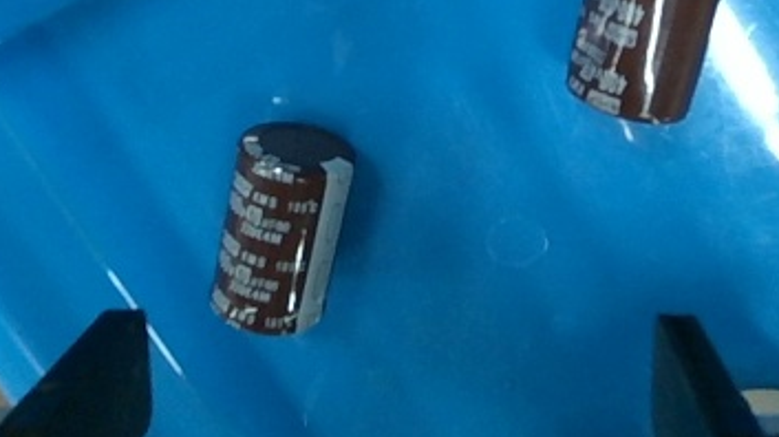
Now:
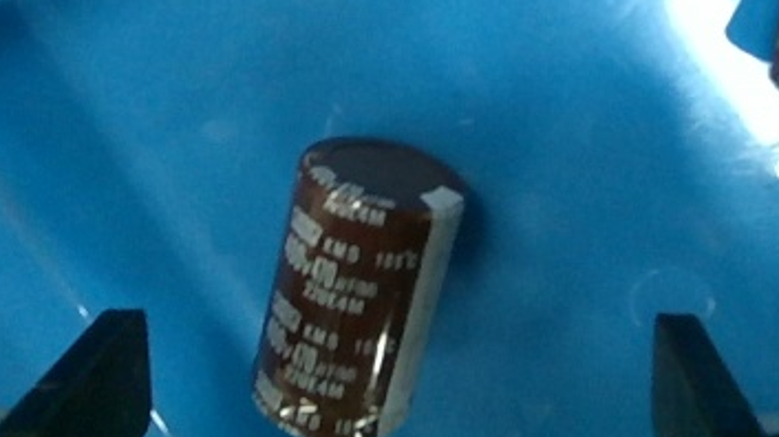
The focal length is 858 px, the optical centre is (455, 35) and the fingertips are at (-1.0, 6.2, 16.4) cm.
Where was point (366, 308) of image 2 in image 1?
[282, 240]
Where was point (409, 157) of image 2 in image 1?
[317, 136]
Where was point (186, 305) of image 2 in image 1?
[167, 242]
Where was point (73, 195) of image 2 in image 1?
[86, 162]
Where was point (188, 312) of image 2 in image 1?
[169, 246]
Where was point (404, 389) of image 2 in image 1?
[315, 297]
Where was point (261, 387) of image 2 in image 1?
[216, 296]
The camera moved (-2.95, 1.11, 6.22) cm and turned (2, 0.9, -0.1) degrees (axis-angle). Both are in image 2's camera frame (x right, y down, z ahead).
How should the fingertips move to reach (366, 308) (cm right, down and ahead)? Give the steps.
Match in image 1: (282, 240)
Lens distortion: small
Without the rotation = (282, 240) rotated by (-2, -0.9, 0.1) degrees = (266, 272)
Parallax in x = 266 - 366 = -100 px
Pixels from centre = 266 - 455 = -189 px
Depth = (focal length * move right - pixels from centre * move ahead) / parallax = (858 * (-2.95) - (-189) * 6.22) / (-100) = (-2531.1 - (-1175.58)) / (-100) = -1355.52 / (-100) = 13.6 cm
Right of the camera = (x - centre x) * depth / focal length = (366 - 455) * 13.6 / 858 = -1.4 cm
Down from the camera = (y - centre y) * depth / focal length = (308 - 35) * 13.6 / 858 = 4.3 cm
From the fingertips = (right, down, depth) - fingertips = (-1.4, 4.3, 13.6) - (-1.0, 6.2, 16.4) = (-0.4, -1.9, -2.8) cm
Between the fingers? no
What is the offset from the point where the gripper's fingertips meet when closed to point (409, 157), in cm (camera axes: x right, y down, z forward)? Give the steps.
Match in image 1: (317, 136)
Lens distortion: small
Without the rotation = (317, 136) rotated by (-2, -0.9, 0.1) degrees = (302, 167)
Parallax in x = 302 - 409 = -107 px
Pixels from centre = 302 - 455 = -153 px
Depth = (focal length * move right - pixels from centre * move ahead) / parallax = (858 * (-2.95) - (-153) * 6.22) / (-107) = (-2531.1 - (-951.66)) / (-107) = -1579.44 / (-107) = 14.8 cm
Right of the camera = (x - centre x) * depth / focal length = (409 - 455) * 14.8 / 858 = -0.8 cm
Down from the camera = (y - centre y) * depth / focal length = (157 - 35) * 14.8 / 858 = 2.1 cm
From the fingertips = (right, down, depth) - fingertips = (-0.8, 2.1, 14.8) - (-1.0, 6.2, 16.4) = (0.2, -4.1, -1.6) cm
Between the fingers? no
